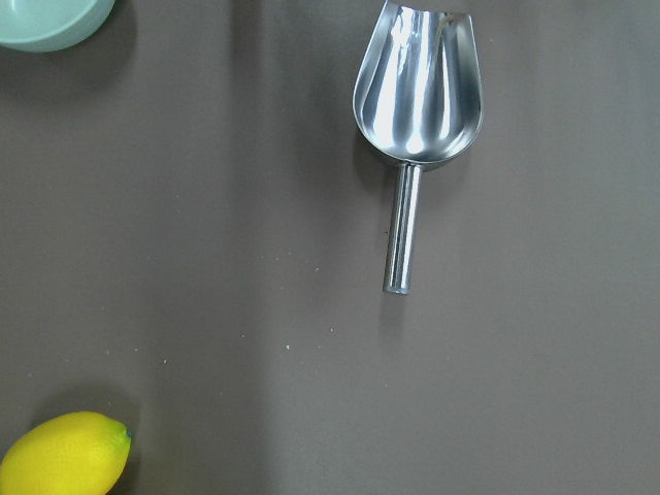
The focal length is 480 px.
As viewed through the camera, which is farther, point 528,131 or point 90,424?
point 528,131

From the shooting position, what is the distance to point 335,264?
0.384 meters

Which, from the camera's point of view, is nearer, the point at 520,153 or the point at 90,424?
the point at 90,424

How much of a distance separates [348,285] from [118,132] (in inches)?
8.81

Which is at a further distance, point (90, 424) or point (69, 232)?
point (69, 232)

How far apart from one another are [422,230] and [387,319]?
7.7cm

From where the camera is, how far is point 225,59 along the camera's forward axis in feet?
1.288

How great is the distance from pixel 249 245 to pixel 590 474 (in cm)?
32.8

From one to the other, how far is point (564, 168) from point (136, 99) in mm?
355

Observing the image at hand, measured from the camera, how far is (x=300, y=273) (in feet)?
1.257

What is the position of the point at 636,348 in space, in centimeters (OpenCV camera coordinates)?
(24.7, 8.3, 38.5)

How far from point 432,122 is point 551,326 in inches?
7.45

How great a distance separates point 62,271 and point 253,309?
155 mm

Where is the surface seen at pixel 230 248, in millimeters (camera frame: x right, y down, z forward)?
(-81, 2, 383)

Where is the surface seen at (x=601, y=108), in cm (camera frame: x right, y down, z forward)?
(22.5, -11.4, 39.6)

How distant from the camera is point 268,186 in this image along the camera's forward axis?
0.387m

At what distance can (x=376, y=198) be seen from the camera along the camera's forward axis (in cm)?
38.8

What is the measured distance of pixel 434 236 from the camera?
15.23 inches

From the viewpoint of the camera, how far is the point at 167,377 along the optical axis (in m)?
0.376

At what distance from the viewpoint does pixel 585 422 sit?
38.0 cm

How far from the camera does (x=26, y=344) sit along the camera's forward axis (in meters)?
0.375
